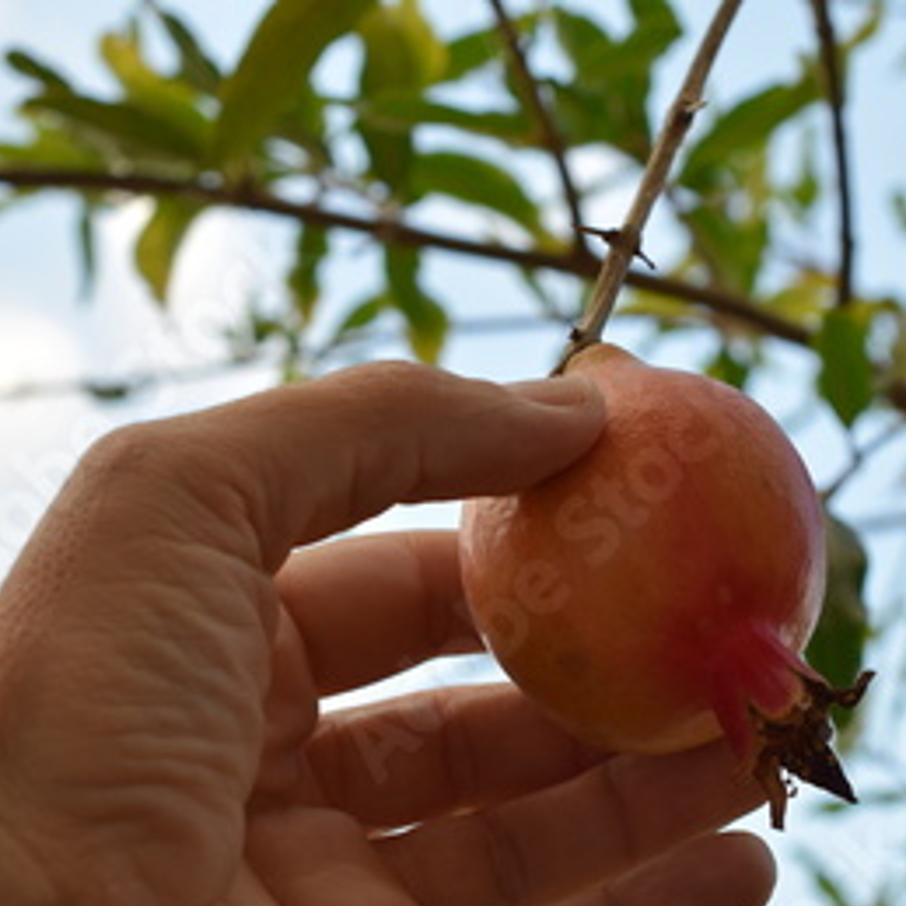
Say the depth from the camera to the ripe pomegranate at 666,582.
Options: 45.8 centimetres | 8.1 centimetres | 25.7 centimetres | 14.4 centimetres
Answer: 45.8 centimetres
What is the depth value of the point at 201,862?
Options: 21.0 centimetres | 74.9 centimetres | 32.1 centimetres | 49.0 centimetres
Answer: 49.0 centimetres
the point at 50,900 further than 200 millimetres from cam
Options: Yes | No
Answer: Yes
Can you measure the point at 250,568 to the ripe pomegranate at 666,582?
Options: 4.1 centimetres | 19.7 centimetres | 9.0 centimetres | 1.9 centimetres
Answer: 9.0 centimetres
